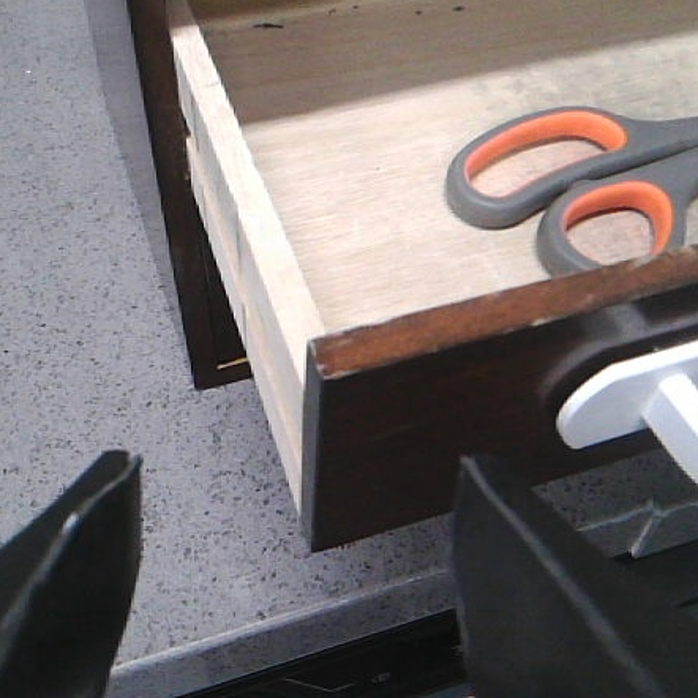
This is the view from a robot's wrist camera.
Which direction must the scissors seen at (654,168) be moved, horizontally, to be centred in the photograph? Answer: Left.
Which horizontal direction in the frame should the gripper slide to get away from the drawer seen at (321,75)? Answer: Left.
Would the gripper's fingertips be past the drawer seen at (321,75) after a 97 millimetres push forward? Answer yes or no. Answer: No.
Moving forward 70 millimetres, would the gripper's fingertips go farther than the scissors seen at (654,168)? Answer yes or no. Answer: No.
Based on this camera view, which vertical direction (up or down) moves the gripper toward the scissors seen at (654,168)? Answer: Up.
